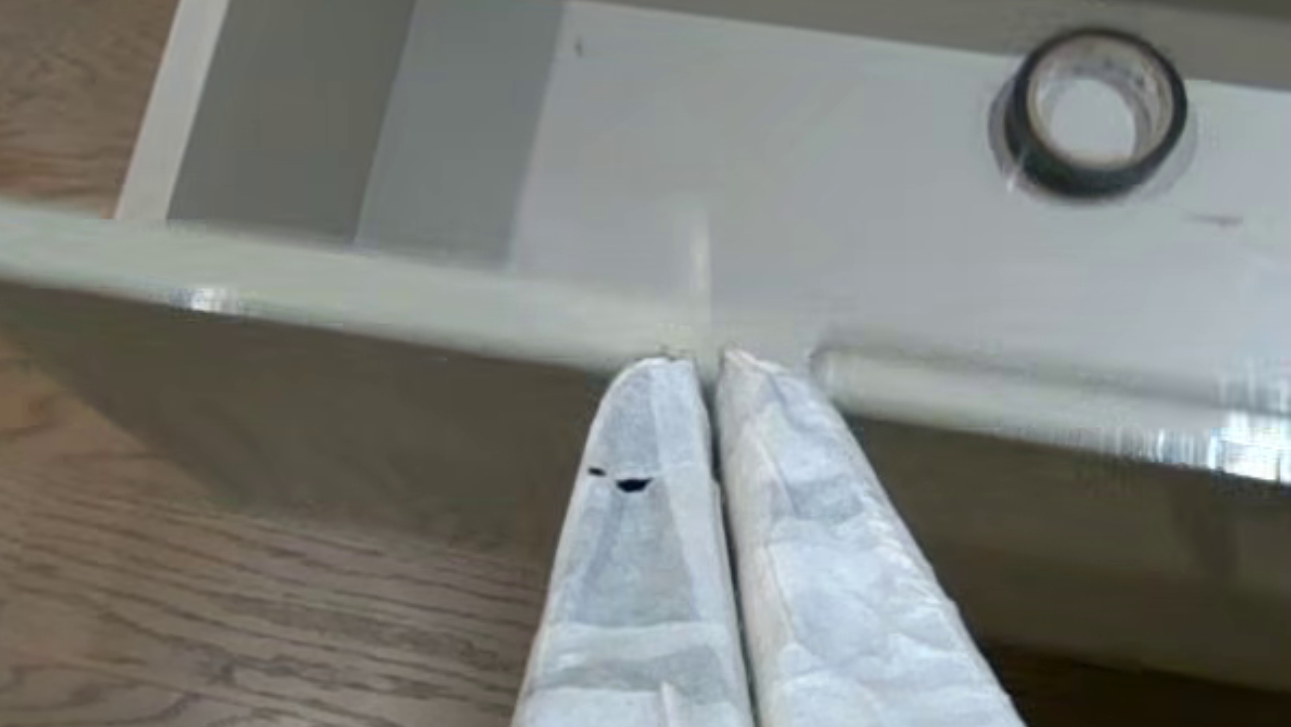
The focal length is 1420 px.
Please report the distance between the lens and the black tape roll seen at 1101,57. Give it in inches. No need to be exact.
The depth is 21 in.
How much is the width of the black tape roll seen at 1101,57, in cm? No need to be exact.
About 6 cm across.
